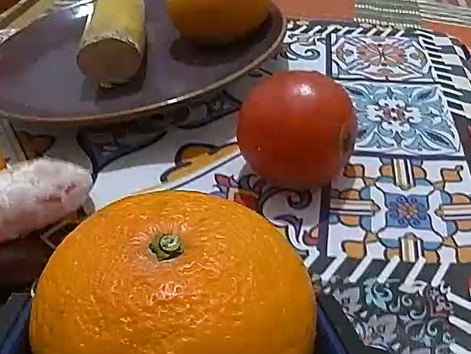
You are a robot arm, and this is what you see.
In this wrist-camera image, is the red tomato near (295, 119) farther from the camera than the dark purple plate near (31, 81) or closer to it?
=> closer
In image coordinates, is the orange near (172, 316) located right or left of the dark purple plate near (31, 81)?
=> right
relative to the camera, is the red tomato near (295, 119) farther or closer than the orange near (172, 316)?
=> farther
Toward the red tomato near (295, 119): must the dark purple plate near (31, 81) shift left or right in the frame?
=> right
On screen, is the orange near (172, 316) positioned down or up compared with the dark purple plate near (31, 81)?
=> down
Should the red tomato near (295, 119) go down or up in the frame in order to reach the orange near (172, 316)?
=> down
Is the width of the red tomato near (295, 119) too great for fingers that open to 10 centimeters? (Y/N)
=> N
